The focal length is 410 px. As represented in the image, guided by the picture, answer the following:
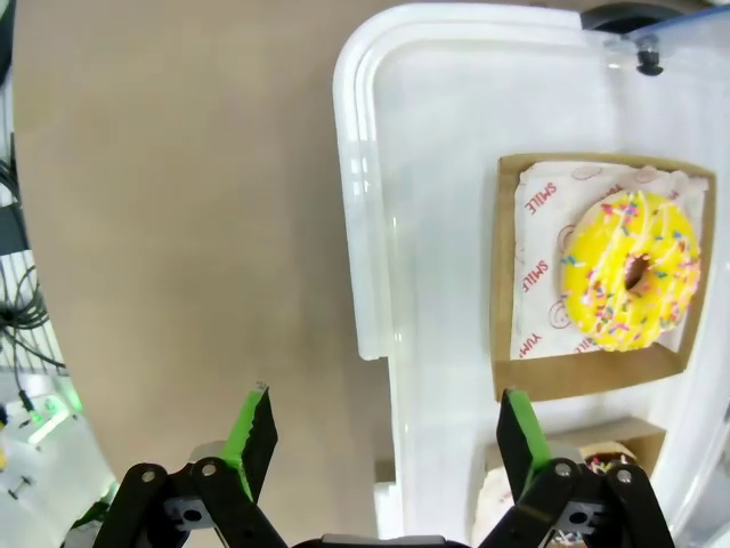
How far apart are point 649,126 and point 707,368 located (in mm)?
197

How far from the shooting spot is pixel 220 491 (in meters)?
0.086

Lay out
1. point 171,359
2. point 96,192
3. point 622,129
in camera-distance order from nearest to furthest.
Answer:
1. point 622,129
2. point 96,192
3. point 171,359

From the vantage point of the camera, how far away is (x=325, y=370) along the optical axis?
0.830ft

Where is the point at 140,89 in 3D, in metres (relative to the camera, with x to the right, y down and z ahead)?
(-0.133, -0.114, 0.202)

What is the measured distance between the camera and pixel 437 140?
0.200 m

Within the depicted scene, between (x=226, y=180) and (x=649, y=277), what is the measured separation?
24.7 cm

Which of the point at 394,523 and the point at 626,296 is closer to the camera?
the point at 626,296

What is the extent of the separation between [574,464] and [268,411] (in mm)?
98

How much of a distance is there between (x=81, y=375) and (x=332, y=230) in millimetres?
232

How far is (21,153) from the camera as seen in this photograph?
21.4 centimetres

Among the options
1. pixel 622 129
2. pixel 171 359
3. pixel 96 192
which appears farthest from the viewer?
pixel 171 359

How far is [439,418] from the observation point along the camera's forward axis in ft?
0.835

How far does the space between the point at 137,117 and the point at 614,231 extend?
0.272 meters

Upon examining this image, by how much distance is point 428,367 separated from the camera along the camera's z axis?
243 millimetres

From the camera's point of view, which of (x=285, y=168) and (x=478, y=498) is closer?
(x=285, y=168)

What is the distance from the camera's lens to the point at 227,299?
241mm

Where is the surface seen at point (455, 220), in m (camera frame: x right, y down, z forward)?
(0.047, -0.033, 0.214)

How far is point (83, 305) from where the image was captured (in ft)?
0.813

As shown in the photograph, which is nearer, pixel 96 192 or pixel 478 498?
pixel 96 192

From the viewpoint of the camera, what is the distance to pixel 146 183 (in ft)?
0.722

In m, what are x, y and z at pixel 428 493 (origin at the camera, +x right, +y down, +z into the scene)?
(0.046, 0.155, 0.276)

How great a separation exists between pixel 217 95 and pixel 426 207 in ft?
0.428
